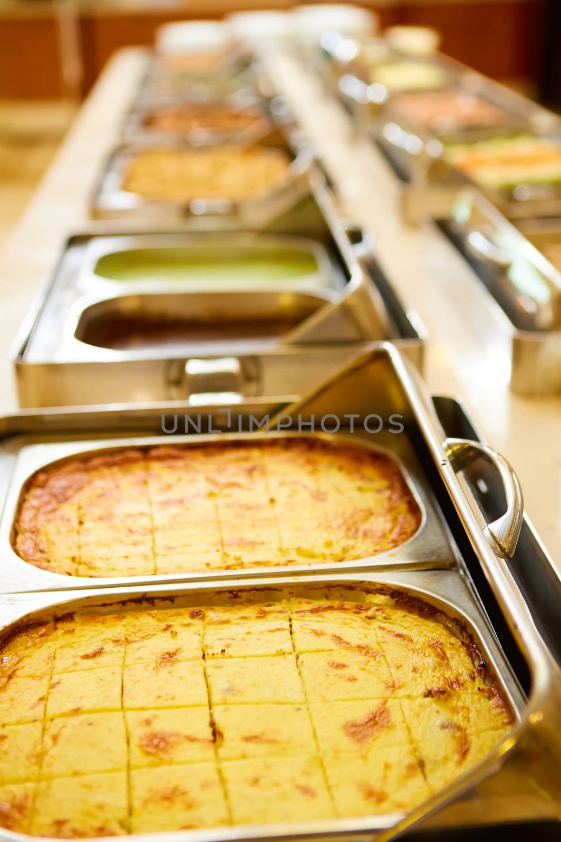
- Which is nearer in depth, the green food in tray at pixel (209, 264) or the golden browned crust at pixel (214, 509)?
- the golden browned crust
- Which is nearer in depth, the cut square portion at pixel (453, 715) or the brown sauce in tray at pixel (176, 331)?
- the cut square portion
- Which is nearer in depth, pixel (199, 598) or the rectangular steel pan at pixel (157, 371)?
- pixel (199, 598)
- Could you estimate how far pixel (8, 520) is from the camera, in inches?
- 41.9 in
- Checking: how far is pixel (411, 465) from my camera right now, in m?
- 1.132 m
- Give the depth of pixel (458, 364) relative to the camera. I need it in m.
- 1.399 m
